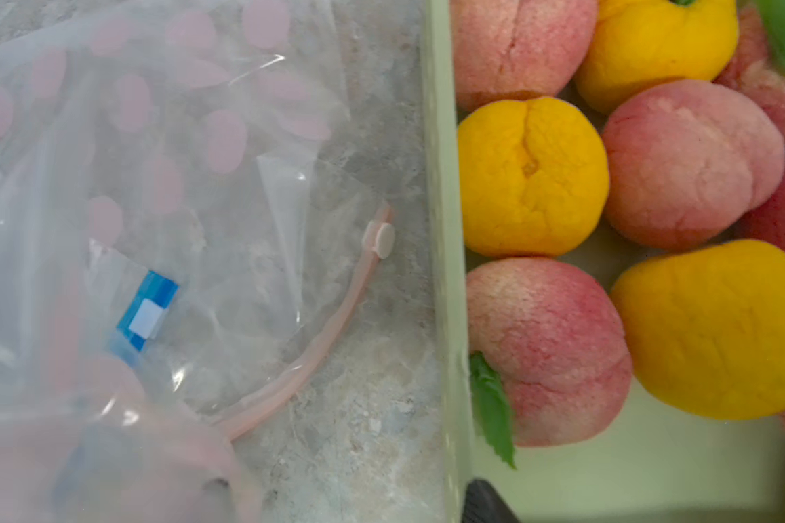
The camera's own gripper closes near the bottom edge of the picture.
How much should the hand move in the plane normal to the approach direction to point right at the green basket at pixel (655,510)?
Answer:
13.4 centimetres right and 10.1 centimetres down
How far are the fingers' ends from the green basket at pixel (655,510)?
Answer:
about 18.2 centimetres
